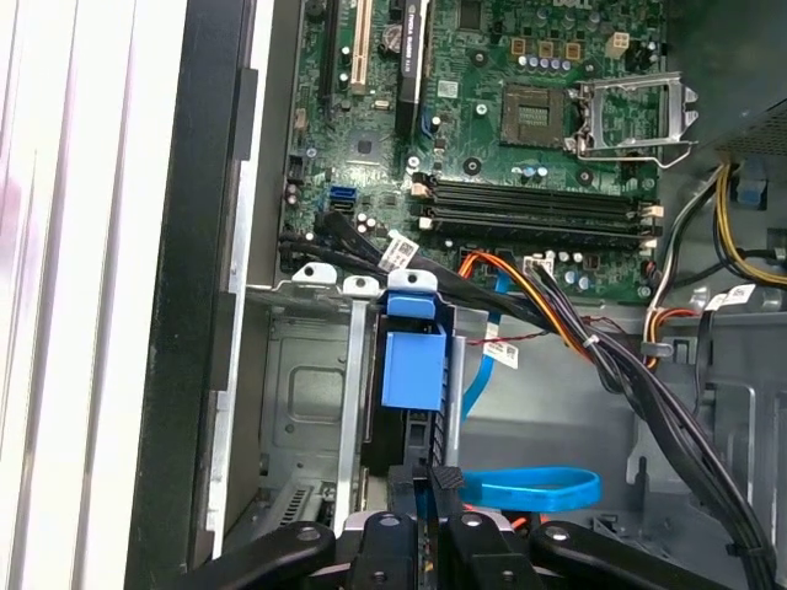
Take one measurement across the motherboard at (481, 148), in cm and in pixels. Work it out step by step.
True size ~ 23.5 cm
Edge pixels: (290, 144), (652, 152)
Apparent size = sqrt((652 - 290)**2 + (152 - 144)**2) = 362 px
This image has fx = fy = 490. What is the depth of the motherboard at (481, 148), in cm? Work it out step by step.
Depth = focal length * true size / apparent size = 490 * 23.5 / 362 = 31.8 cm
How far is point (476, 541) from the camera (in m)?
0.105
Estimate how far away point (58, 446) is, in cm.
31.7
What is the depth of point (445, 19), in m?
0.326
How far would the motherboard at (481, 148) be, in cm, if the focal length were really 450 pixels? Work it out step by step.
Depth = focal length * true size / apparent size = 450 * 23.5 / 362 = 29.2 cm
